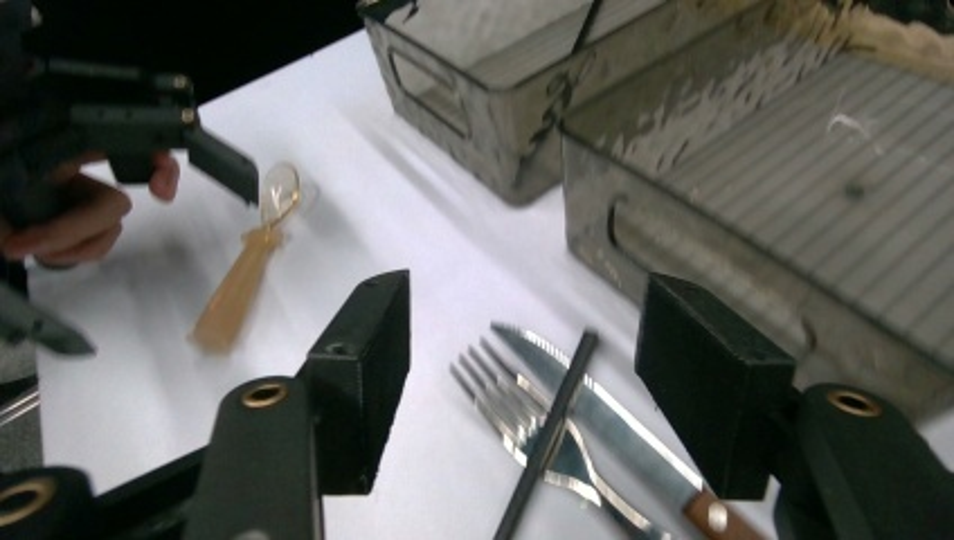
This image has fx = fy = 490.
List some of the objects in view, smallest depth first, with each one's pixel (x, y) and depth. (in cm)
- knife with wooden handle: [622, 433]; 18.8 cm
- black stick: [552, 433]; 19.4 cm
- silver fork: [500, 394]; 21.1 cm
- gray metal basket: [500, 131]; 23.6 cm
- gray metal basket: [795, 176]; 25.6 cm

